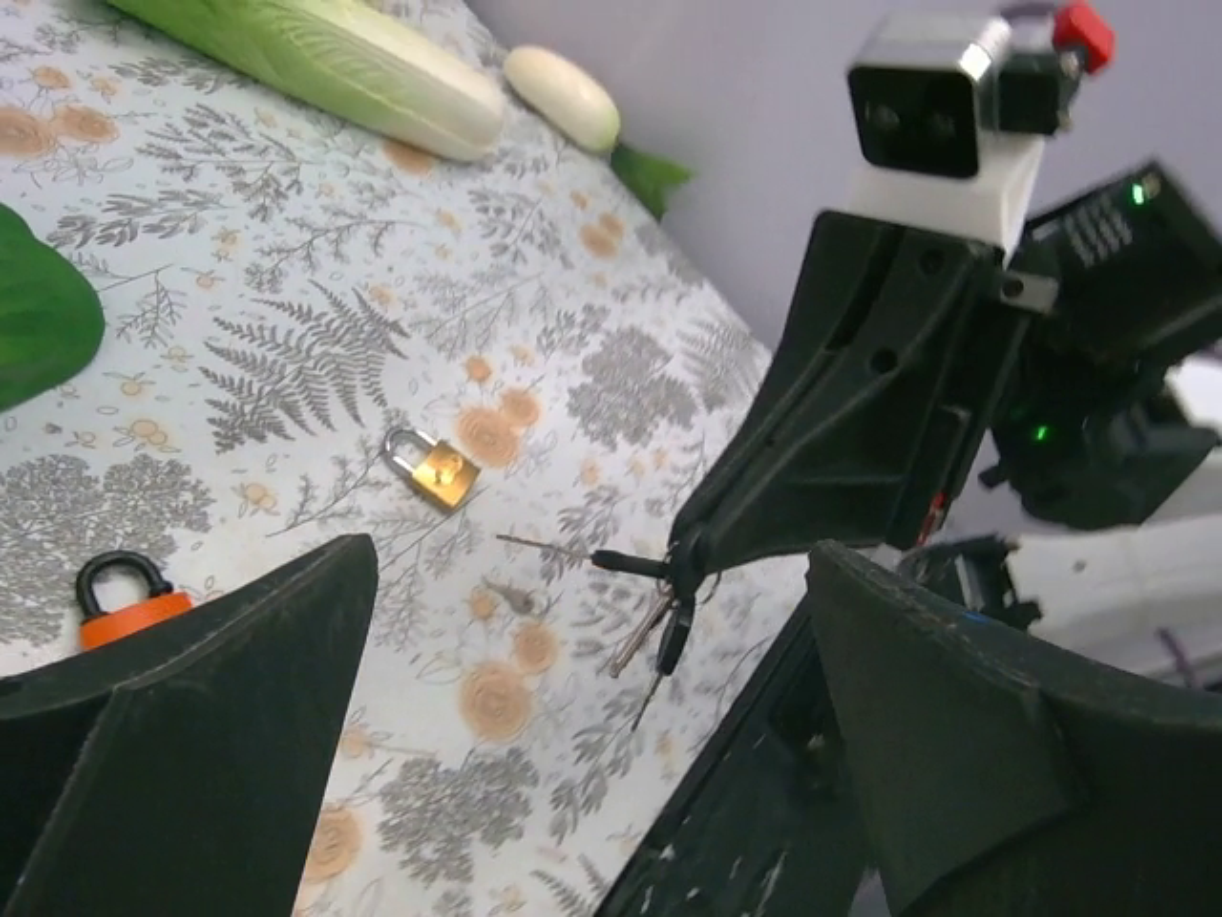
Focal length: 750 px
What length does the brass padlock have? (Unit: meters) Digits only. 0.059
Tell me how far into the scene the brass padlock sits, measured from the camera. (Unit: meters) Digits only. 0.440
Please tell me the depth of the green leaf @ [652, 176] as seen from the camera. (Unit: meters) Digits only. 0.754
